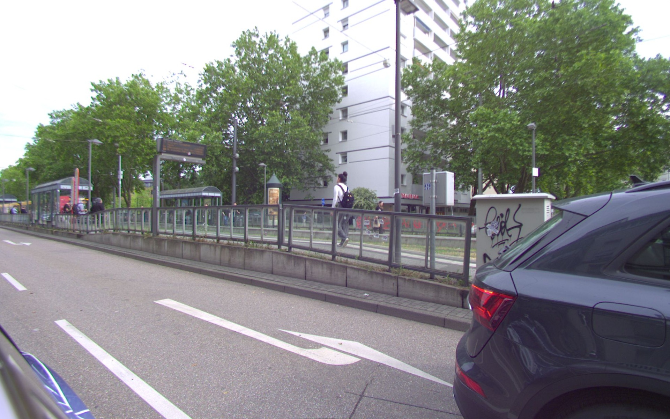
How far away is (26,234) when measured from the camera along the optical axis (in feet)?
76.2

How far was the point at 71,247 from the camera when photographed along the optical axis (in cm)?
1502

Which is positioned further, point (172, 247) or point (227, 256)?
point (172, 247)

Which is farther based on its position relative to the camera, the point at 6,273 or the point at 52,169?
the point at 52,169

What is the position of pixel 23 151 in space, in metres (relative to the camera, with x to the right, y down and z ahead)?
(-60.06, -10.90, 68.19)

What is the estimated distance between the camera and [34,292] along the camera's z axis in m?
6.60

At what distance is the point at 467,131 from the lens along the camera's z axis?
31.6 meters

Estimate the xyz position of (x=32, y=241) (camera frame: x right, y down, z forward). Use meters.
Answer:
(-15.96, 1.73, 18.67)

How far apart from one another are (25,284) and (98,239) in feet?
26.7

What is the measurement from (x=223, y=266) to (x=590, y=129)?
108ft

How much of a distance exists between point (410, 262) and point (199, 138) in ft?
110

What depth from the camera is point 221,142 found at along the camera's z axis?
125ft

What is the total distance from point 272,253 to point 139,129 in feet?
131

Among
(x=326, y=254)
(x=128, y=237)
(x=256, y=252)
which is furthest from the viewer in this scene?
(x=128, y=237)

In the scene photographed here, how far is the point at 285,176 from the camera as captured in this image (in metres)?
37.6

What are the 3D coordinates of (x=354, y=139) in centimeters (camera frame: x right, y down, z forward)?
(298, -822, 4269)

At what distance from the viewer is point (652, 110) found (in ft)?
90.7

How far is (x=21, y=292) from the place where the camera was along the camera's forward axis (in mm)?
6578

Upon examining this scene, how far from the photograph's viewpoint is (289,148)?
34.1 m

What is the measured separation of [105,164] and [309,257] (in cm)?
5432

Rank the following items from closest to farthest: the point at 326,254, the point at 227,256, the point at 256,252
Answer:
1. the point at 326,254
2. the point at 256,252
3. the point at 227,256

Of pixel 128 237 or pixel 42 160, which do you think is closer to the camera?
pixel 128 237

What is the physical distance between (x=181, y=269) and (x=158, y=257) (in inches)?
77.5
